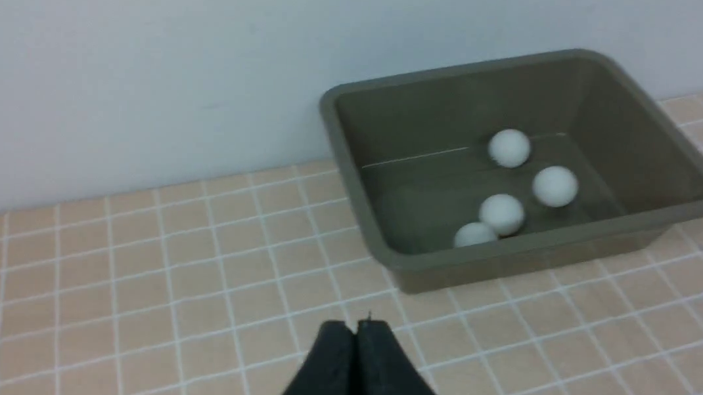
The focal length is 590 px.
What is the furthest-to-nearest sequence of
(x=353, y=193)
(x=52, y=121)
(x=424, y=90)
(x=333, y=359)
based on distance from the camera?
1. (x=424, y=90)
2. (x=52, y=121)
3. (x=353, y=193)
4. (x=333, y=359)

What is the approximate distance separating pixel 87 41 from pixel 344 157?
22.1 cm

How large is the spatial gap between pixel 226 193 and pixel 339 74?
16.6 cm

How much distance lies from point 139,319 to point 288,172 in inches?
8.43

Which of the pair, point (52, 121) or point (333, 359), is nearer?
point (333, 359)

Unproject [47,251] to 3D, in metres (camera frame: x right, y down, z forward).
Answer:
(-0.280, 0.050, 0.544)

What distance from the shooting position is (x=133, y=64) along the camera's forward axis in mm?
492

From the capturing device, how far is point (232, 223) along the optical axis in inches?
22.62

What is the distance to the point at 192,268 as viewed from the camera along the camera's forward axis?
1.759 feet

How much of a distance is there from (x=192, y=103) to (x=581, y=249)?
0.37m

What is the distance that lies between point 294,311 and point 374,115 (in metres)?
0.20

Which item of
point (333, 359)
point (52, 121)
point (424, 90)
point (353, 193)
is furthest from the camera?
point (424, 90)

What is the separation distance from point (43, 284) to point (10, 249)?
2.26 inches

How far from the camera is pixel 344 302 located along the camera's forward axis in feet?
1.69

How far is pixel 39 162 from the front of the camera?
21.54 inches

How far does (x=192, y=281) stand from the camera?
52.6 cm

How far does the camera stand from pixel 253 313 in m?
0.51

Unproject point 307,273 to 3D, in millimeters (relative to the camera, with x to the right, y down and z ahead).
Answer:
(-40, 70, 536)

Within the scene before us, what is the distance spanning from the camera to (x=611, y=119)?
0.59 metres

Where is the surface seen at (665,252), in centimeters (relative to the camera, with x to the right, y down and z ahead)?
(29.7, 5.3, 56.9)

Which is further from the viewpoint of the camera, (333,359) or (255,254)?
(255,254)

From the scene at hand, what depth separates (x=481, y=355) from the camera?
19.09 inches
